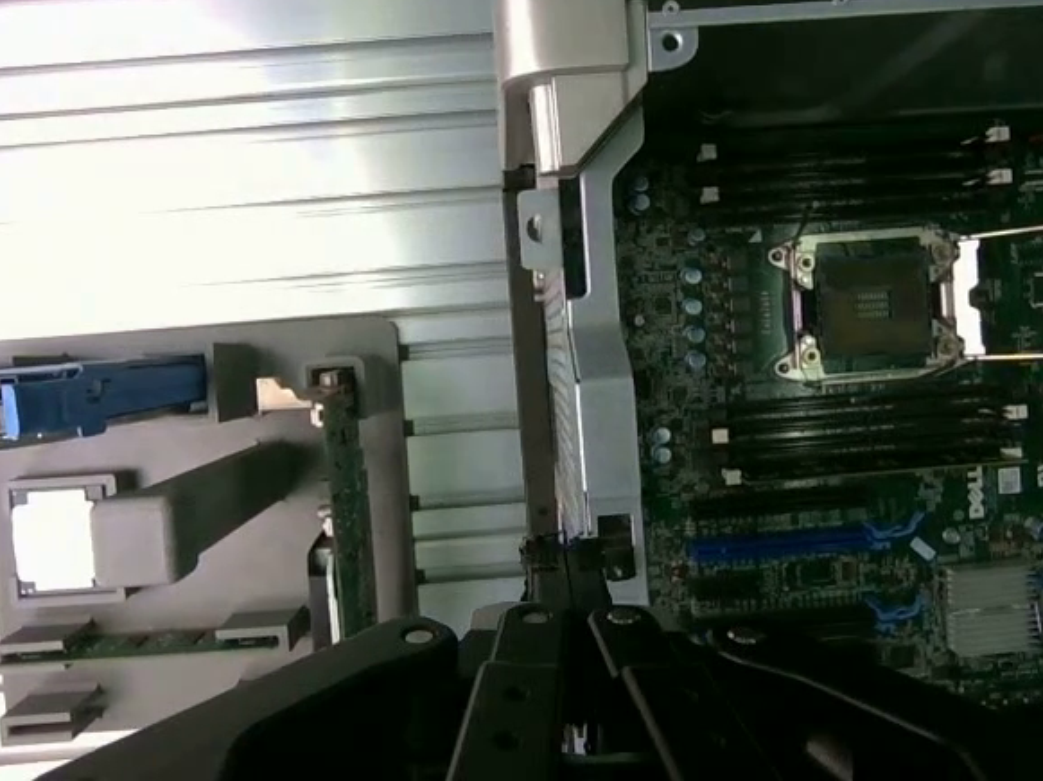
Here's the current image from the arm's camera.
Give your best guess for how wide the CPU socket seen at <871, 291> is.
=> roughly 82 millimetres
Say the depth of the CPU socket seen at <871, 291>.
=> roughly 353 millimetres
